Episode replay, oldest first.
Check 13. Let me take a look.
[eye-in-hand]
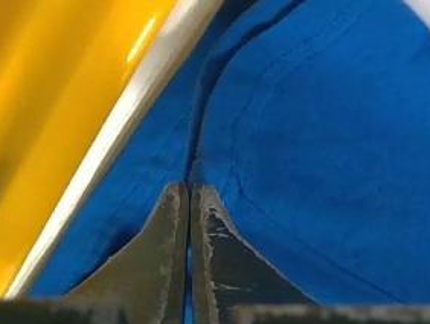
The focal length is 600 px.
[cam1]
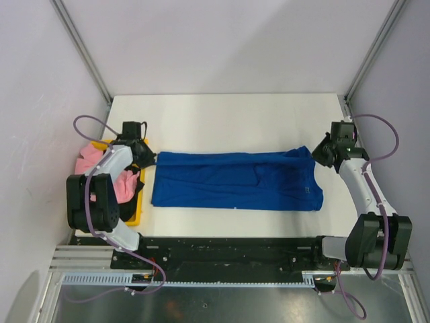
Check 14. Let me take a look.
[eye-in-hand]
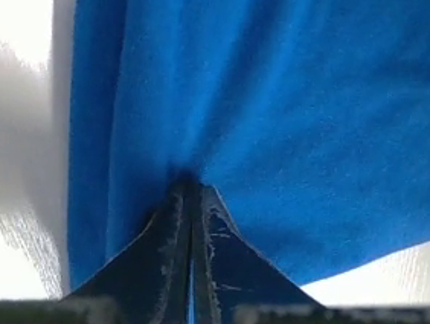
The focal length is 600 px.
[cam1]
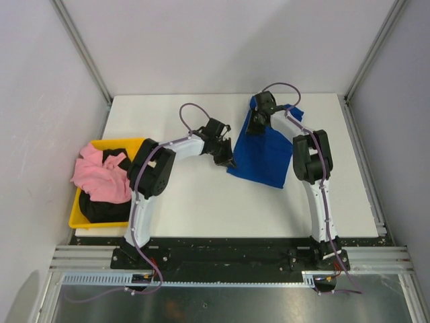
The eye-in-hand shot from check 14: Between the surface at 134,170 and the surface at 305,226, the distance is 71 millimeters.
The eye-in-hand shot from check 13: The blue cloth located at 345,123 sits 218 millimeters from the camera.
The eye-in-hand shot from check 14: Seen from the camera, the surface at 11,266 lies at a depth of 128 millimeters.
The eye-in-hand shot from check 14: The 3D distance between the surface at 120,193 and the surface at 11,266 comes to 28 millimeters.
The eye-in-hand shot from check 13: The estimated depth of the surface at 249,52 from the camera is 186 millimeters.
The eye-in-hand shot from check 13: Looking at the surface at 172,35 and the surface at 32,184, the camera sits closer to the surface at 32,184.
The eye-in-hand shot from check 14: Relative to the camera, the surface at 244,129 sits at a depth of 145 millimeters.
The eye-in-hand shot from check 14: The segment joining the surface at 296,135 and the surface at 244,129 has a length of 19 millimeters.
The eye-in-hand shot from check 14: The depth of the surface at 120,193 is 130 millimeters.
